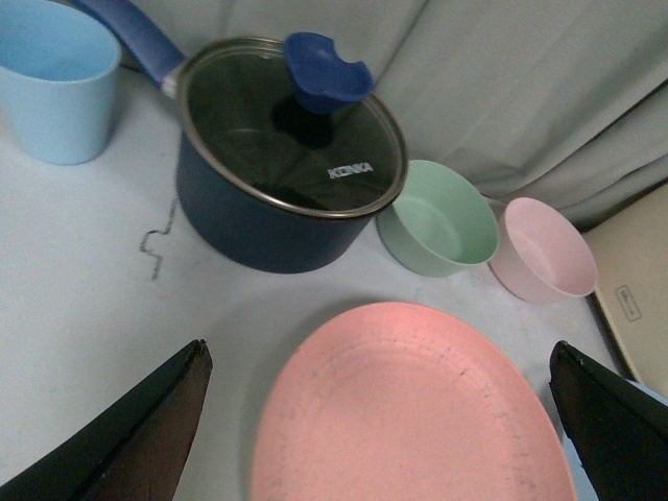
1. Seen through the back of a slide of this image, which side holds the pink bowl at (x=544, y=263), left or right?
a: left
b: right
a: left
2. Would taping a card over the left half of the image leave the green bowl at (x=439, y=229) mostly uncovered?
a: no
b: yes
b: yes
